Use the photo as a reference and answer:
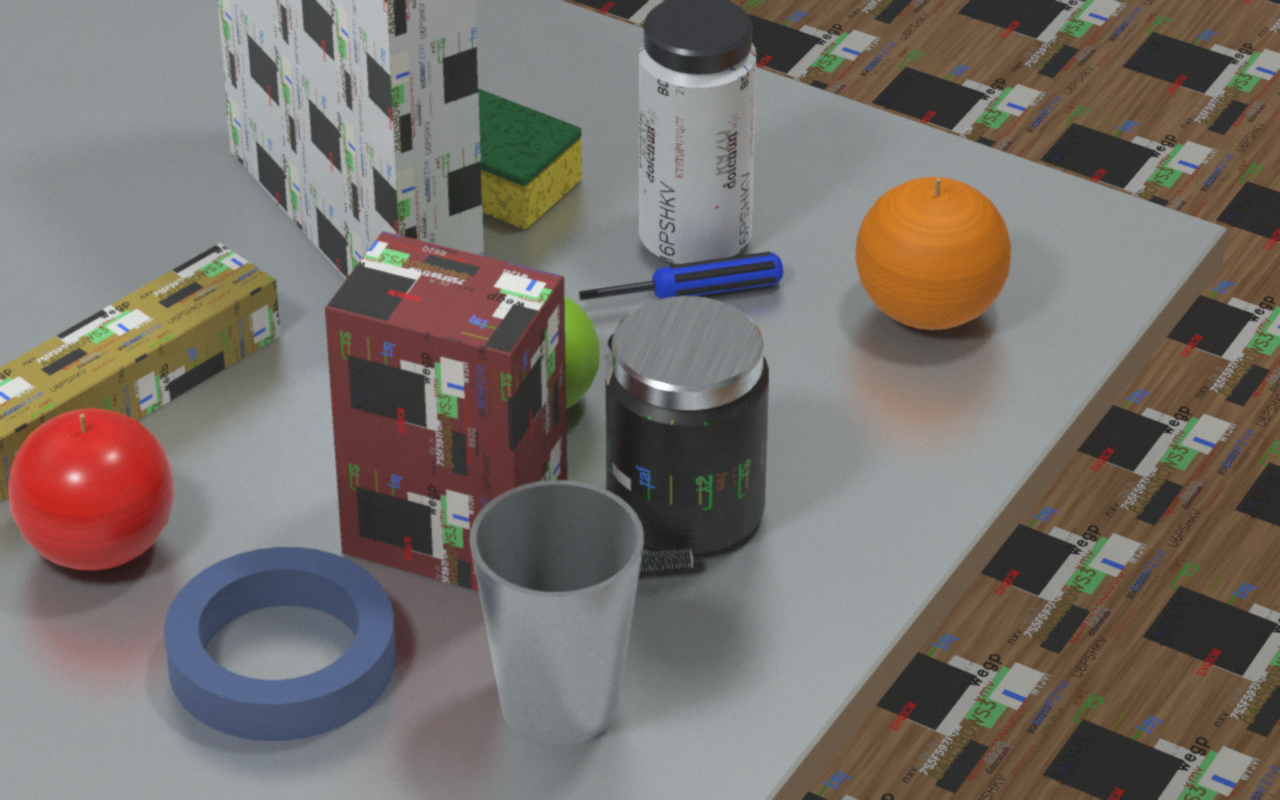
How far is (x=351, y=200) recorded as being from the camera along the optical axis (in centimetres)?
190.8

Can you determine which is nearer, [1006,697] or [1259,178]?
[1006,697]

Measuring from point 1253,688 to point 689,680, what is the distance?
4.036 ft

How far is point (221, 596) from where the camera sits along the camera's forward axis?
1.74 metres

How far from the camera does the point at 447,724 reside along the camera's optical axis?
1.70m

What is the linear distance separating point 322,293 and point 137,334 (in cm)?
12.7

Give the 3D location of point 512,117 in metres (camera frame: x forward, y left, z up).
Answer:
(2.011, 0.071, 0.156)

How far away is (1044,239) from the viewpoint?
1985 millimetres

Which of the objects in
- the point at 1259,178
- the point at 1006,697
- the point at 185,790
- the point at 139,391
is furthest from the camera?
the point at 1259,178

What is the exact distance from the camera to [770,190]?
2019 mm

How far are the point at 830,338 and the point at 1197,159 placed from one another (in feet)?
5.09

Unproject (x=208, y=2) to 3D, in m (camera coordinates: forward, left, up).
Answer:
(2.163, 0.257, 0.237)

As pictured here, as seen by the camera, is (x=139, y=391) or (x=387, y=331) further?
(x=139, y=391)

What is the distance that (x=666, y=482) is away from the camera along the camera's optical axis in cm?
175.2

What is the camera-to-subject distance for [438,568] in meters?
1.77

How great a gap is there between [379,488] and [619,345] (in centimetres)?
13.5

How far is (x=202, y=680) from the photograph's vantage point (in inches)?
66.38

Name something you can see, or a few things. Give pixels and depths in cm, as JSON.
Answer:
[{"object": "jar", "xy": [696, 130], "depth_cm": 190.1}, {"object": "box", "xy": [441, 398], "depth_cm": 169.6}]
